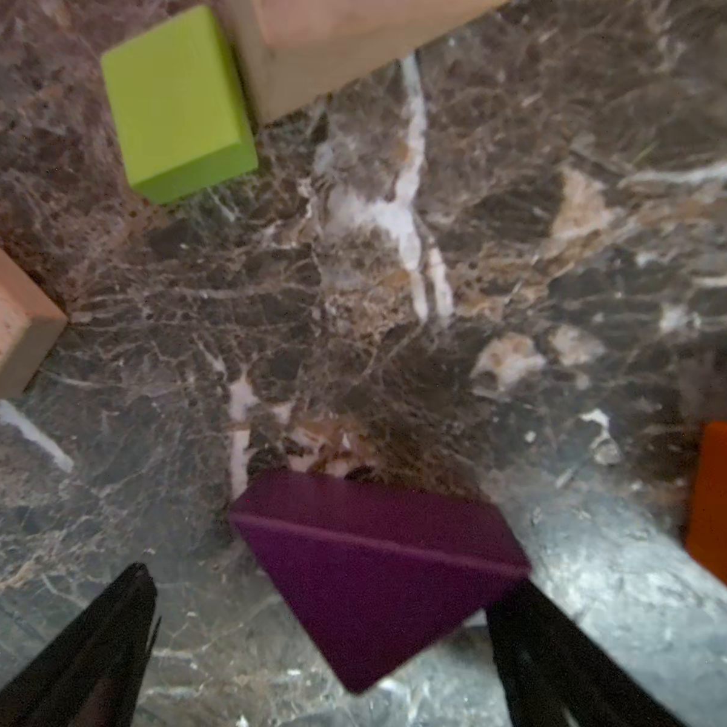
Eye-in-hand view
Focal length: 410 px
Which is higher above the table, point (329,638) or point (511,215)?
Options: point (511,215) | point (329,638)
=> point (329,638)
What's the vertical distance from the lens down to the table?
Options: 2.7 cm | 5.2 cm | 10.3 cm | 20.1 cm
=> 10.3 cm
